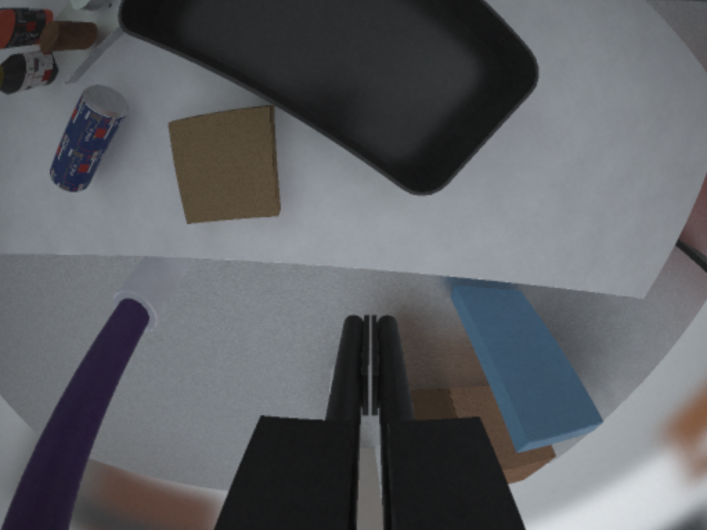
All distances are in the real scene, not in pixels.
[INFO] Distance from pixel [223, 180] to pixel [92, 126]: 17.5 cm
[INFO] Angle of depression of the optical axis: 57°
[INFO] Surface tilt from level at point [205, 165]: 0°
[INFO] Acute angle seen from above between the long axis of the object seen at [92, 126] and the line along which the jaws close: 38°
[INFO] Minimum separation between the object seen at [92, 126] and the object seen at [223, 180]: 6.0 cm
